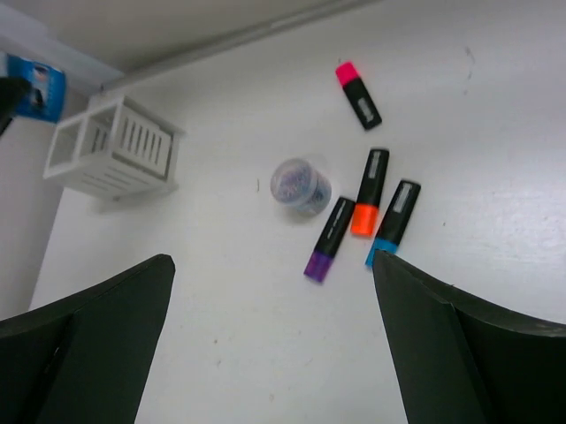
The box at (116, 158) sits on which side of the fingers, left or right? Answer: Left
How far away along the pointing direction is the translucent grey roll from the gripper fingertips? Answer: 208 mm
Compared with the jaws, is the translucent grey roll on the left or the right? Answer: Right
